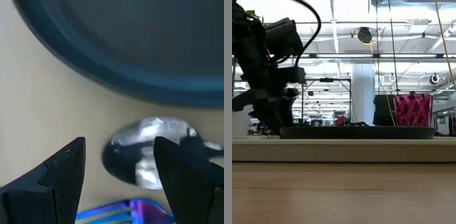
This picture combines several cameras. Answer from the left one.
> Along the gripper's forward direction, how far do the fingertips have left to the fork at pixel (129,211), in millimetres? Roughly is fine. Answer in JSON.
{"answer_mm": 6}
> what's the side-to-side gap from the fingers to the fork at pixel (129,211)
Answer in millimetres. Roughly is fine. Answer in JSON. Count left as positive.
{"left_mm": -8}
